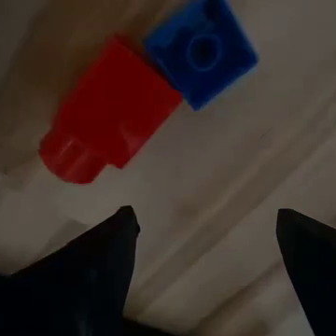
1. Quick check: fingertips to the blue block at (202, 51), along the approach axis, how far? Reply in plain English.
Around 0.022 meters forward.
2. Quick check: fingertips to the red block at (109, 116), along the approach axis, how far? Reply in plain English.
Around 0.009 meters forward.
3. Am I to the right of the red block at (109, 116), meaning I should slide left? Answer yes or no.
yes
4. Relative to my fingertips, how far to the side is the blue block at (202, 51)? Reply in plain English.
0.004 meters to the left or so.
